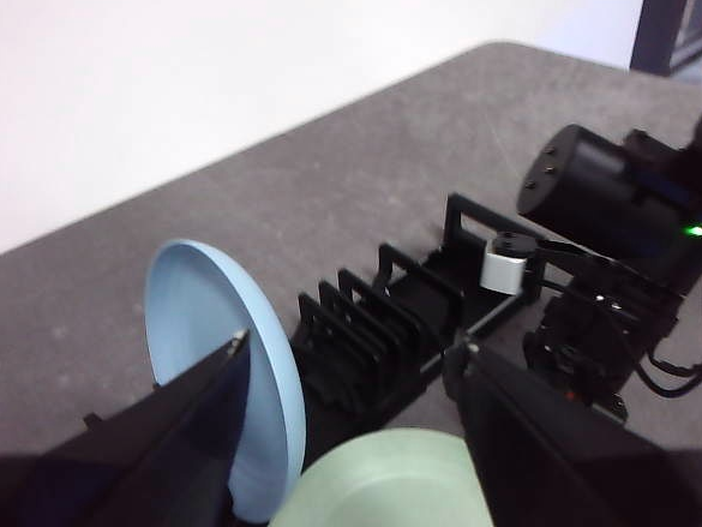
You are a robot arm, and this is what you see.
Robot self-check: advance 10 cm in gripper direction; still short of the green plate located at x=391, y=479? Answer: yep
What advance is still needed to bring the fingertips level with the blue plate located at x=201, y=324? Answer: About 28.2 cm along the axis.
The gripper should point straight at the green plate located at x=391, y=479. How far must it move in each in-plane direction? Answer: Shift it 3.0 cm right and 25.4 cm down.
Say how far the tool tip is from the rack located at x=403, y=312. Answer: My estimate: 34.6 cm.
Compute the lateral displacement of the blue plate located at x=201, y=324 from the center of the fingertips. Answer: 12.3 cm left, more or less.
